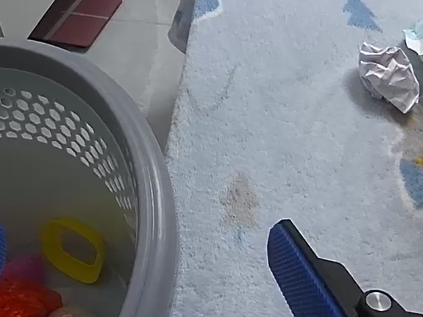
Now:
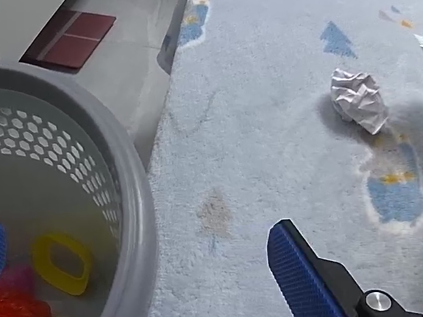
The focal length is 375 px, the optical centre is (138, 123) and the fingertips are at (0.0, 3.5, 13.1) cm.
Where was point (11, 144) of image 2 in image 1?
[16, 127]
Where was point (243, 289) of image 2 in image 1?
[271, 285]
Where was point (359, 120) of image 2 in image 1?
[389, 97]
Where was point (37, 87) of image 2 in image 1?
[44, 66]
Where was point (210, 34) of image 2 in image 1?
[227, 6]
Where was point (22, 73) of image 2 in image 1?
[28, 50]
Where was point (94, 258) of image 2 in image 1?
[107, 244]
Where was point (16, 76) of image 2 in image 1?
[21, 54]
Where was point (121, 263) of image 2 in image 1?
[139, 256]
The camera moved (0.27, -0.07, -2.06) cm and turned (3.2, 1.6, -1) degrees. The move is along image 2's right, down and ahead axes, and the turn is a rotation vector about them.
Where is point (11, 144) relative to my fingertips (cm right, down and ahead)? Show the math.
Match in image 1: (16, 127)
Lens distortion: small
Without the rotation = (16, 127) rotated by (-3.2, -1.6, 1) degrees = (4, 146)
Parallax in x = 4 - 11 = -7 px, too small to triangulate
Depth: about 29.8 cm
Right of the camera: about -10.5 cm
Down from the camera: about 1.8 cm
From the fingertips = (right, down, depth) - fingertips = (-10.5, 1.8, 29.8) - (0.0, 3.5, 13.1) = (-10.5, -1.7, 16.7) cm
Between the fingers? no
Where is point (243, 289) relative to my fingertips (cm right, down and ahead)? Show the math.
Match in image 1: (271, 285)
Lens distortion: large, but it mostly cancels out here
Without the rotation = (271, 285) rotated by (-3.2, -1.6, 1) degrees = (260, 311)
Parallax in y = 311 - 289 = 22 px
Pixels from centre = 311 - 123 = 188 px
Depth = (focal length * move down - pixels from centre * move ahead) / parallax = (375 * (-0.07) - 188 * (-2.06)) / 22 = (-26.25 - (-387.28)) / 22 = 361.03 / 22 = 16.4 cm
Right of the camera: about 5.1 cm
Down from the camera: about 8.1 cm
From the fingertips = (right, down, depth) - fingertips = (5.1, 8.1, 16.4) - (0.0, 3.5, 13.1) = (5.1, 4.6, 3.3) cm
Between the fingers? no
